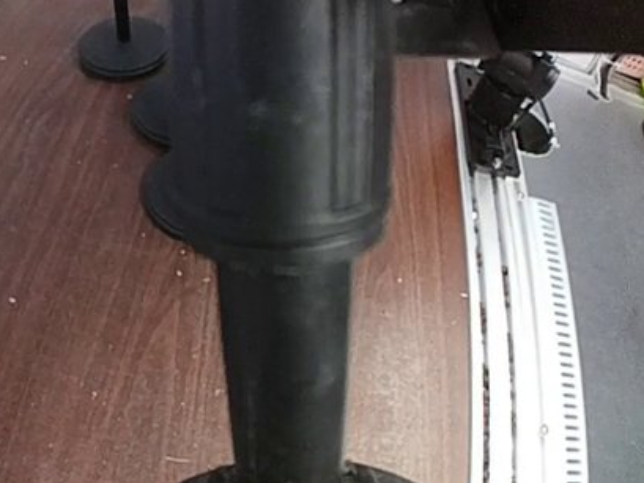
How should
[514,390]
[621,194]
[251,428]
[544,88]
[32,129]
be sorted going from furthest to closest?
[621,194] → [544,88] → [32,129] → [514,390] → [251,428]

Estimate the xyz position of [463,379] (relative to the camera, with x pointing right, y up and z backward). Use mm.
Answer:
(130, -126, -463)

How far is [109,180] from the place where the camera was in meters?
0.488

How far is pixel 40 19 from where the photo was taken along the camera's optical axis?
592 millimetres

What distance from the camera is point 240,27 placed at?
4.3cm

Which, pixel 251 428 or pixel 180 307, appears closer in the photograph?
pixel 251 428

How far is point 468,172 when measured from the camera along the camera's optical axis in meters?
0.603

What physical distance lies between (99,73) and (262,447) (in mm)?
581

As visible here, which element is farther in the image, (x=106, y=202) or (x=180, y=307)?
(x=106, y=202)

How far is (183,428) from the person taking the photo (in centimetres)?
38.6

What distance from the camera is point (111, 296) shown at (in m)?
0.427

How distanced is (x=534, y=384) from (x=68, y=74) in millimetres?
605

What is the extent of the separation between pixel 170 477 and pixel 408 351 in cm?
23.0

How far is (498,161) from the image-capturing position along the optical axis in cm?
60.5

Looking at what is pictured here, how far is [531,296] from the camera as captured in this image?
528mm

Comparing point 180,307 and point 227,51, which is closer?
point 227,51

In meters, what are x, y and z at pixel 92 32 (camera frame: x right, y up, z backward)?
(-0.280, 0.256, -0.572)

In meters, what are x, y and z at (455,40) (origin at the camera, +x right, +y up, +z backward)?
(0.028, 0.040, -0.100)

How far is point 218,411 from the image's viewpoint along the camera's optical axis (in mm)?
400

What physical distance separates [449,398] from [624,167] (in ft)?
1.558

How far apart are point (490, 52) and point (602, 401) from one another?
49.0 cm

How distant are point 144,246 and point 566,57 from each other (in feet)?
2.322

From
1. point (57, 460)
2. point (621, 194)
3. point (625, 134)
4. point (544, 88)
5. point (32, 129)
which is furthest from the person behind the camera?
point (625, 134)
